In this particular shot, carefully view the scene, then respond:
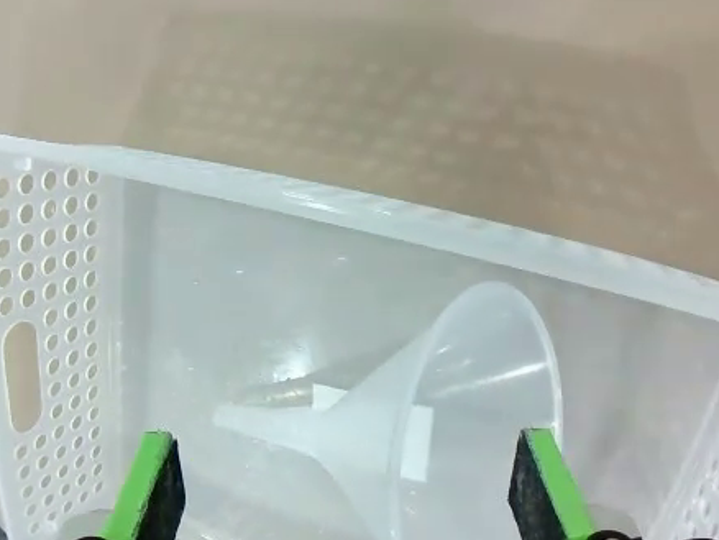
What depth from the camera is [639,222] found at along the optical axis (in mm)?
184

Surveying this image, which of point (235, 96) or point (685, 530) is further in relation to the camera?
point (235, 96)

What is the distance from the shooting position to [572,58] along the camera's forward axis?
0.588ft

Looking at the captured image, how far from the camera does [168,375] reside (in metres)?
0.269

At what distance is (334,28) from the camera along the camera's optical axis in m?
0.204

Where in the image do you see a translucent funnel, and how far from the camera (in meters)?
(457, 443), 0.227 meters

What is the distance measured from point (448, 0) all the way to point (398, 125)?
0.157 feet

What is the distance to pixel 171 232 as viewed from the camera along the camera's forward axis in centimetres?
24.8

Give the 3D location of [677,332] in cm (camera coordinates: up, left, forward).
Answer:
(-2.1, -11.2, 18.8)

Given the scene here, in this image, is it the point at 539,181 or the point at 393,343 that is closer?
the point at 539,181

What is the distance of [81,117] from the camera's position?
0.252m

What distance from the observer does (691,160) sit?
17.3 centimetres

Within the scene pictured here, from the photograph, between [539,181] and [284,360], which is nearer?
[539,181]

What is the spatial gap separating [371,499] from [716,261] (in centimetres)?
17.0

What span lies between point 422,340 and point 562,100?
9.9 cm

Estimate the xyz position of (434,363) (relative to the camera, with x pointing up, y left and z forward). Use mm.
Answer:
(-35, -28, 221)

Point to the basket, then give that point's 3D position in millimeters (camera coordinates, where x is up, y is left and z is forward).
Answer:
(48, 311), at (-17, 134, 232)

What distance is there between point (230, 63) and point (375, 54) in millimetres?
59

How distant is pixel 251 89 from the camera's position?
220 millimetres
